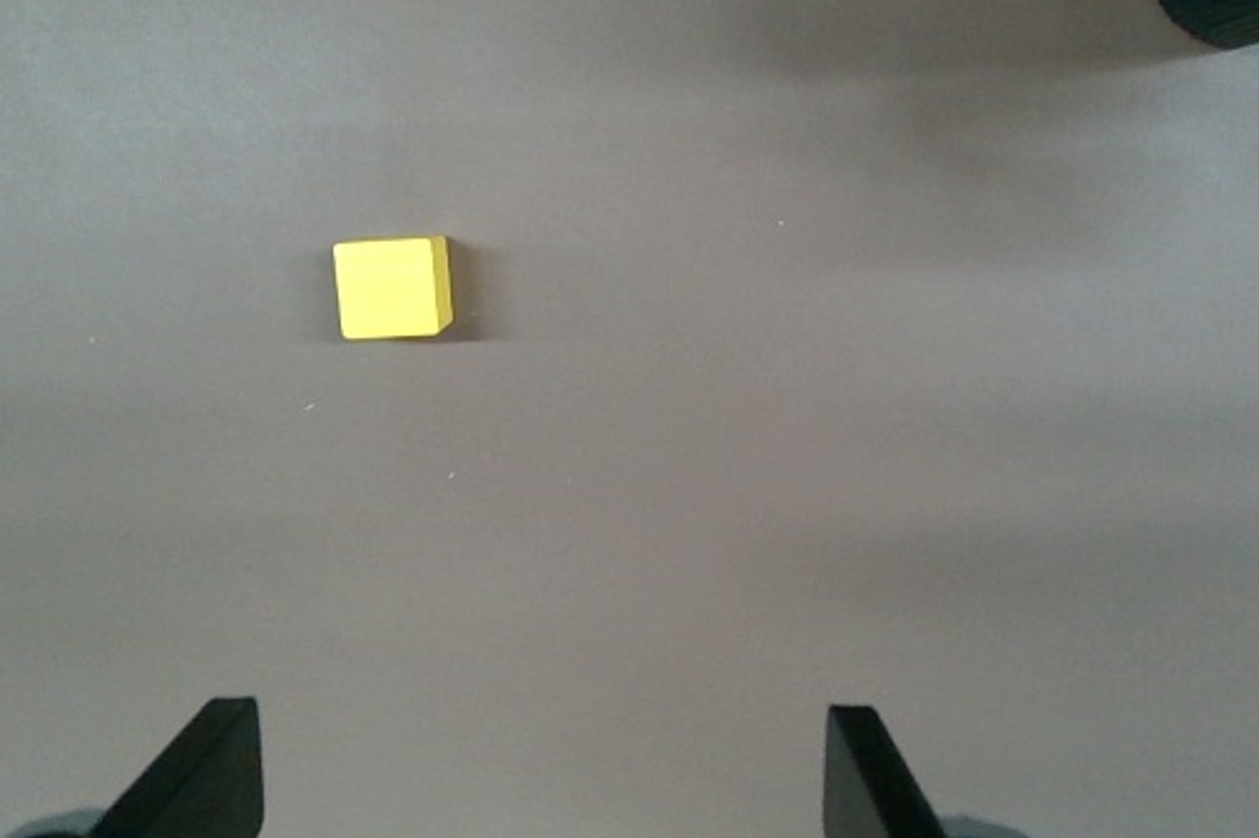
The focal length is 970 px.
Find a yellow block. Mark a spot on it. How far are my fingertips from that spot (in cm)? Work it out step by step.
Where the fingertips would meet: at (552, 729), depth: about 16.4 cm
Yellow block: at (391, 277), depth: about 48.4 cm
Forward = object depth - fingertip depth = 48.4 - 16.4 = 32.0 cm
Right of the fingertips: about -10.2 cm
Down from the fingertips: about -11.1 cm
Straight-line distance = sqrt(forward^2 + right^2 + down^2) = sqrt(32.0^2 + (-10.2)^2 + (-11.1)^2) = 35.4 cm
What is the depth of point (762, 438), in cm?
54.2
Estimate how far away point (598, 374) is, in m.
0.539
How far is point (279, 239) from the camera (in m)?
0.533
